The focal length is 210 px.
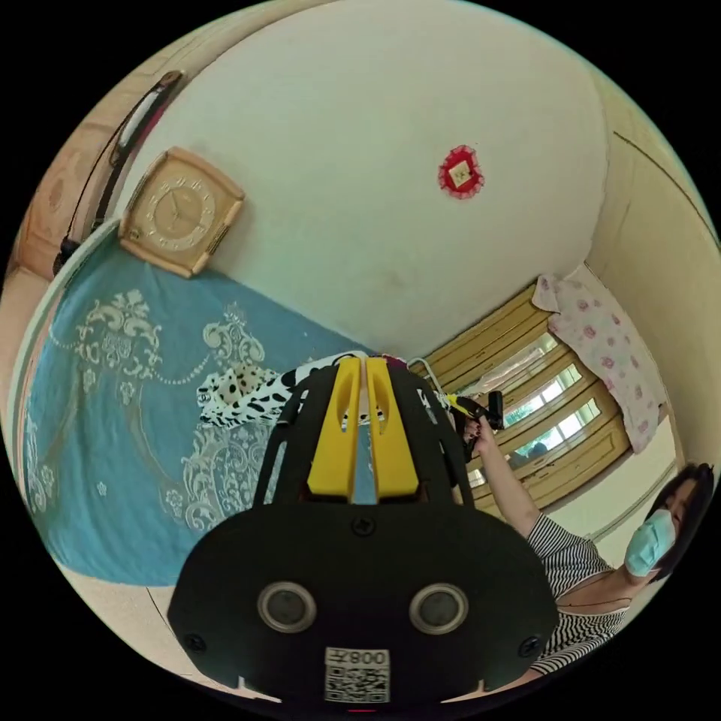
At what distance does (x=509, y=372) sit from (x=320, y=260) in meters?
1.554

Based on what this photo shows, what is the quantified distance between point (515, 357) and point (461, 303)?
2.114 feet

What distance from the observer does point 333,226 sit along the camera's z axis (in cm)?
65.3

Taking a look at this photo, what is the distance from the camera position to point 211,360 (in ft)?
1.527

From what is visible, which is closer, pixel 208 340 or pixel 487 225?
pixel 208 340

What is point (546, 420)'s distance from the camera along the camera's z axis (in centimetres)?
120.2

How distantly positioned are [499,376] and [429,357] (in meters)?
0.626

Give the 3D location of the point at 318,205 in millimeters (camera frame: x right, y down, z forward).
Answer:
(-153, -534, 567)

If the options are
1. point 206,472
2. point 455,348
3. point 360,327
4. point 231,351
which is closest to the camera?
point 206,472

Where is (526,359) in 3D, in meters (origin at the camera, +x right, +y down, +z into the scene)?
(1.277, -0.056, 1.376)

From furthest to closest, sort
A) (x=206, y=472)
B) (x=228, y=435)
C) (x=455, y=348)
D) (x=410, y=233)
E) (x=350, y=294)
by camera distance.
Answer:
(x=455, y=348), (x=350, y=294), (x=410, y=233), (x=228, y=435), (x=206, y=472)

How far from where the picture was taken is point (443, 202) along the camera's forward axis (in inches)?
26.64

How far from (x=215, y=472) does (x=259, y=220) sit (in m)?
0.719

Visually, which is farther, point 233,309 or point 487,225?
point 487,225

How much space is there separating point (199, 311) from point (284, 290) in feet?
1.258

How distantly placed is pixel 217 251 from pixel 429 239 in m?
0.867

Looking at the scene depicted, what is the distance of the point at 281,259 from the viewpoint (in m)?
0.687

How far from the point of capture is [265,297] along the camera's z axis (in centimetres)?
77.5

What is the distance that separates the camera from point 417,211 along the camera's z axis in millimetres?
692

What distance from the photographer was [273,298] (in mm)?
817

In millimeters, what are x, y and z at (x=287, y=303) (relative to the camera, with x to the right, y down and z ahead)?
(-343, -280, 867)

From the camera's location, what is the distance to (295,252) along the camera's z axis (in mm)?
688
